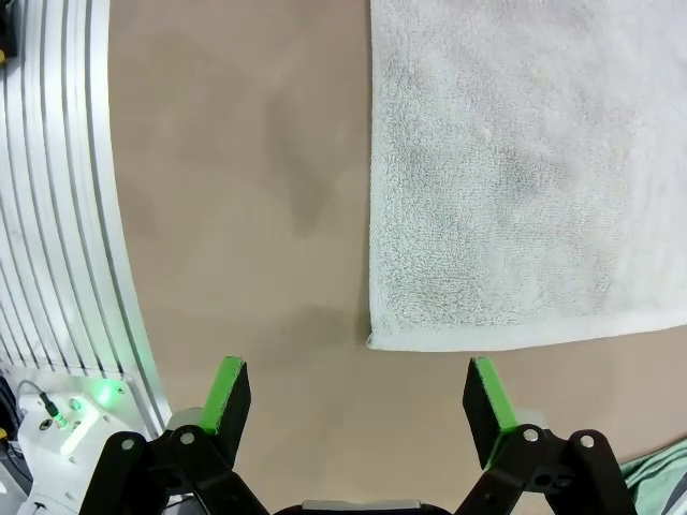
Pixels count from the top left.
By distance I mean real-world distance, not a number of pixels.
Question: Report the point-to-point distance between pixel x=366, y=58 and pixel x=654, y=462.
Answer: Roughly 46.7 centimeters

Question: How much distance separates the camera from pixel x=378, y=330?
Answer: Roughly 20.9 centimeters

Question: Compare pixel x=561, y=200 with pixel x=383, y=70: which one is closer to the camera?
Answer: Pixel x=383, y=70

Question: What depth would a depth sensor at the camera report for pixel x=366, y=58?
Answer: Roughly 15.6 centimeters

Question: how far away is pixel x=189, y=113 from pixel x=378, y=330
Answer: Roughly 14.7 centimeters

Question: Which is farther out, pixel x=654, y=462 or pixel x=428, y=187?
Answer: Pixel x=654, y=462

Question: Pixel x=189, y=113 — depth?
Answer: Roughly 16.2 centimeters

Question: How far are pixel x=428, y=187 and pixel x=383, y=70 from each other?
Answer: Roughly 5.9 centimeters

